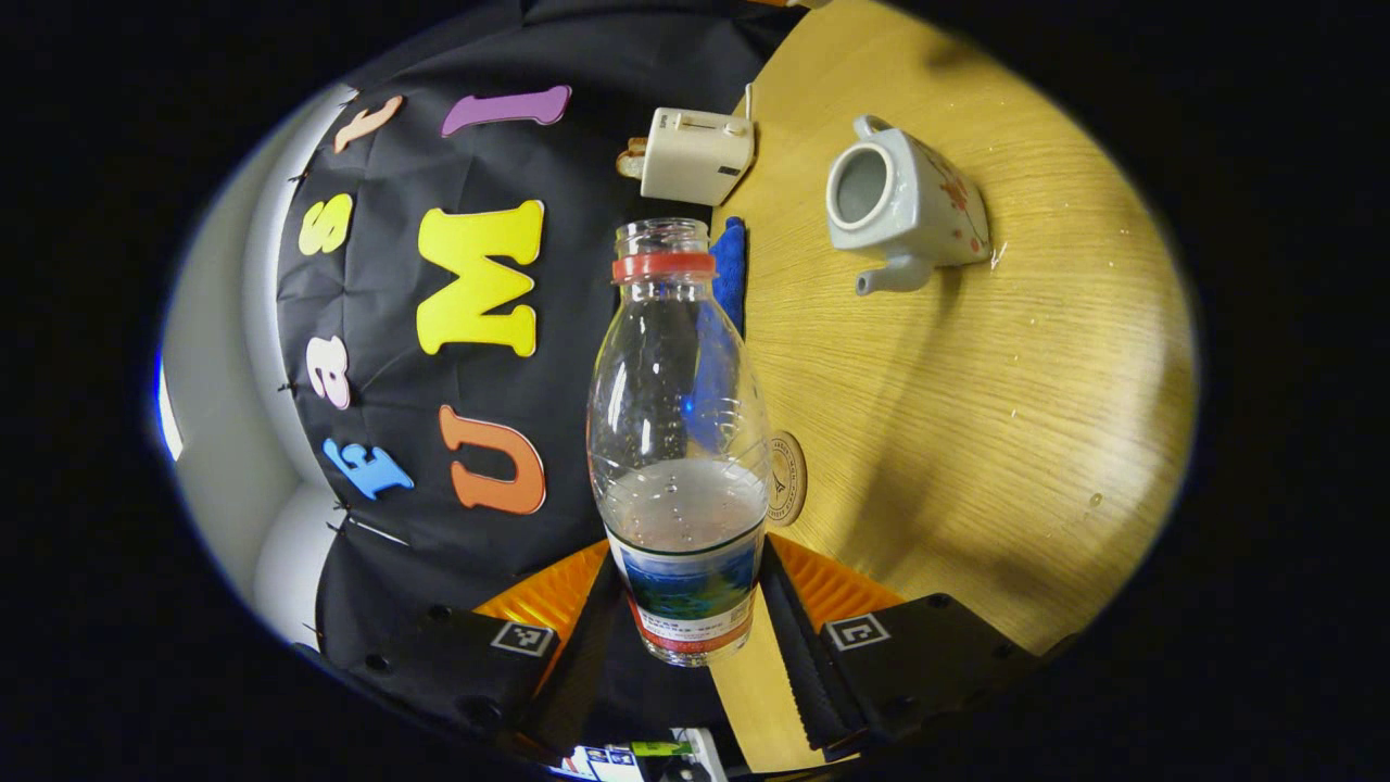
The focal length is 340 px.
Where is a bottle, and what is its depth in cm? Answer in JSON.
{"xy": [681, 456], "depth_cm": 8.8}
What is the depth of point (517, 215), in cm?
51.4
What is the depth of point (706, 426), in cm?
8.8
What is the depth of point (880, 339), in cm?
17.4
